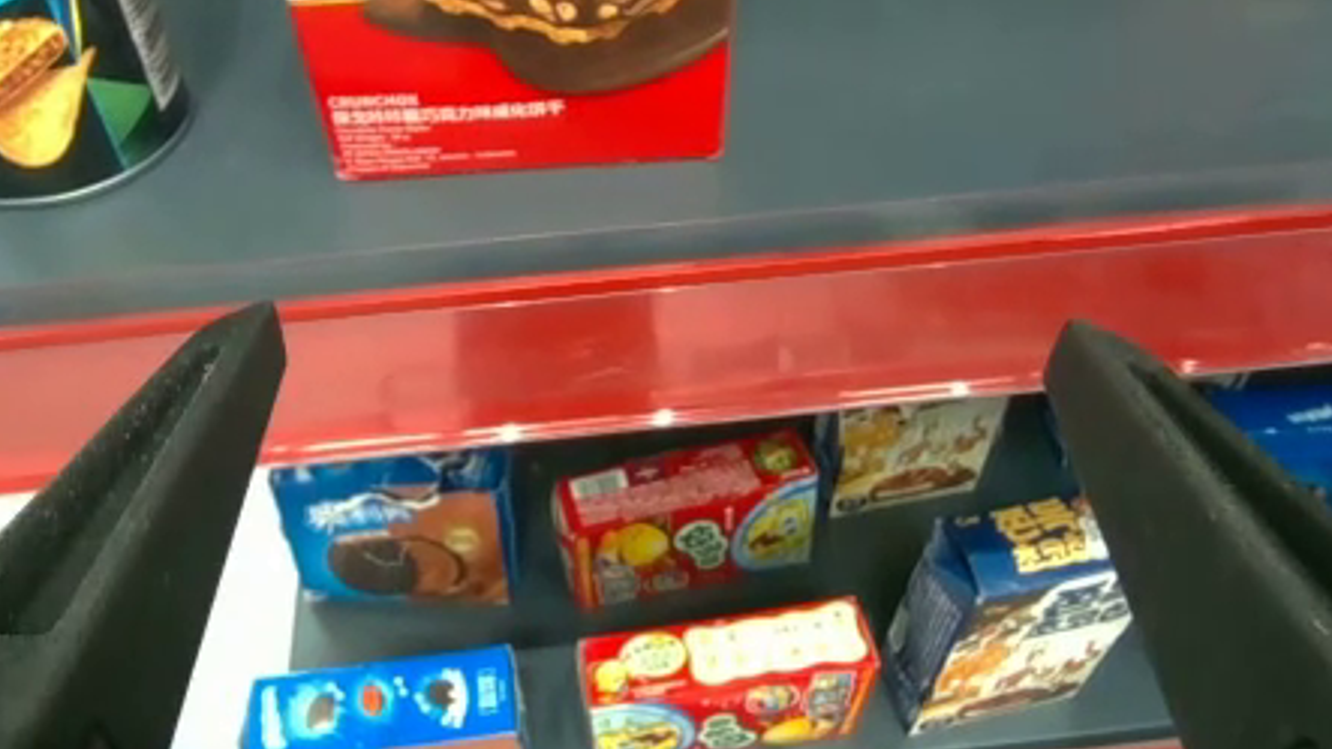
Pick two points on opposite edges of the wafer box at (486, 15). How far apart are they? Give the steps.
Real size: about 9.4 cm
Edges: (293, 15), (732, 15)
Size in the image = 732 - 293 = 439 px
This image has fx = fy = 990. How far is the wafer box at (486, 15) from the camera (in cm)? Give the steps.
Depth = focal length * real size / size in the image = 990 * 9.4 / 439 = 21.2 cm
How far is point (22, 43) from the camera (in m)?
0.210
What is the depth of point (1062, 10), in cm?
28.0
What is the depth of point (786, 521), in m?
0.580
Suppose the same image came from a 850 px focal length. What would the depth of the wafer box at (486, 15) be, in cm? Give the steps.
Depth = focal length * real size / size in the image = 850 * 9.4 / 439 = 18.2 cm
